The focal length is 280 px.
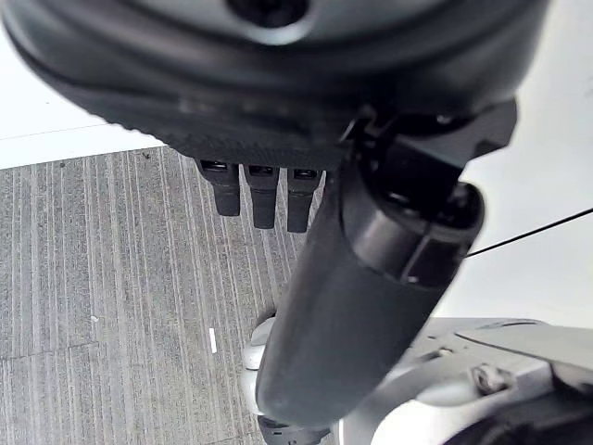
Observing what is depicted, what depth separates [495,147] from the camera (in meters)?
0.060

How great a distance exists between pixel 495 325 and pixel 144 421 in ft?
2.291

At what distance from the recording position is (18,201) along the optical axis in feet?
2.151

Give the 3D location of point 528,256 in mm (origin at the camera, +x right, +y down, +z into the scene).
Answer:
(216, 23, 277)

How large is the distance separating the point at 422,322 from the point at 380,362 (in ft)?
0.056

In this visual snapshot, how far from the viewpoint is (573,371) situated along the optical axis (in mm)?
69

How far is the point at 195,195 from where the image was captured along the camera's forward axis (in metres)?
0.699

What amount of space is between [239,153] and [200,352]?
25.31 inches

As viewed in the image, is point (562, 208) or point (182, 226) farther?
point (182, 226)

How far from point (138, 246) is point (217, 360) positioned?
32.0cm

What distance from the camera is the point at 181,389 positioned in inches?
23.03

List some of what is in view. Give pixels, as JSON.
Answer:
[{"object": "striped floor", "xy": [102, 269]}]

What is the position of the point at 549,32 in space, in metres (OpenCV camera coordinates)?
(0.183, -0.153, 0.210)

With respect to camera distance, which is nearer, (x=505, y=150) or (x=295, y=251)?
(x=505, y=150)

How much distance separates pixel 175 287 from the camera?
639mm

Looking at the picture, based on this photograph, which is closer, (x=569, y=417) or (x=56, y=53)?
(x=56, y=53)

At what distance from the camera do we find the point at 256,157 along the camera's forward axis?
7.5cm

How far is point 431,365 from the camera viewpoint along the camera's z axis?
9.6 centimetres
